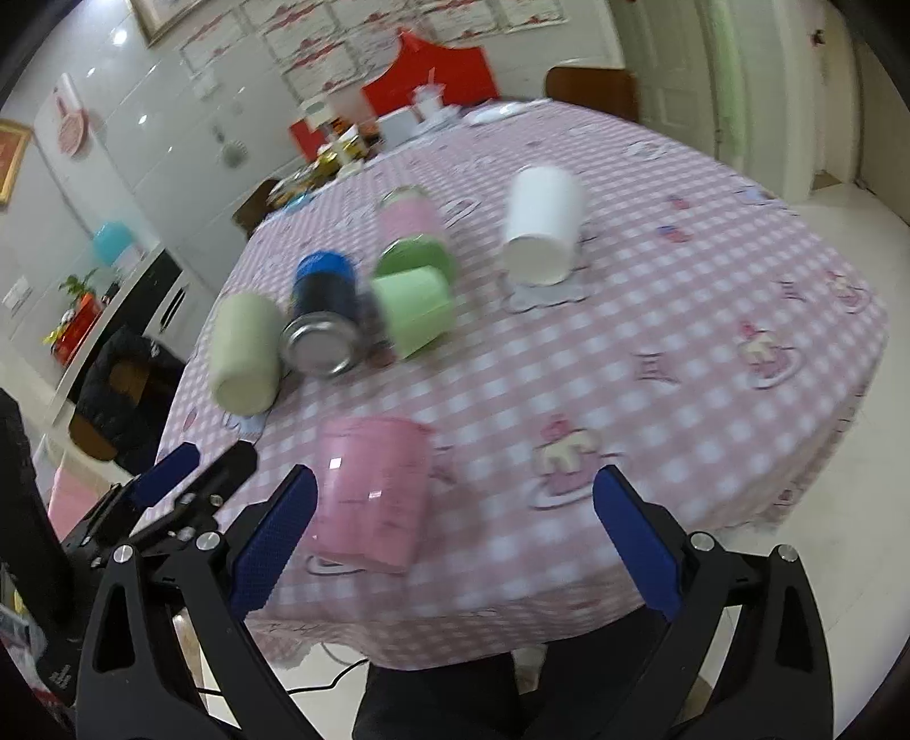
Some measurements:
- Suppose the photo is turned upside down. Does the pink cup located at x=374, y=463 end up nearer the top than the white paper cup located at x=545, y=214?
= yes
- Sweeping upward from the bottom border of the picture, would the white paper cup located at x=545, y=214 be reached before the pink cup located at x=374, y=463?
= no
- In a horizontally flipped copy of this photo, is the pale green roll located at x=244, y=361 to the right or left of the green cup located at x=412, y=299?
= right
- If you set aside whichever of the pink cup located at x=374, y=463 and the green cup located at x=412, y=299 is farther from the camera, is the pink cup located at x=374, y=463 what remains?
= yes
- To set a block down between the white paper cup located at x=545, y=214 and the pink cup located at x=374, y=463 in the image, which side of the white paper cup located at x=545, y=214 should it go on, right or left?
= left
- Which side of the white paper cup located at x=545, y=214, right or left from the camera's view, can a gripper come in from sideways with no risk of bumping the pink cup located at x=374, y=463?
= right
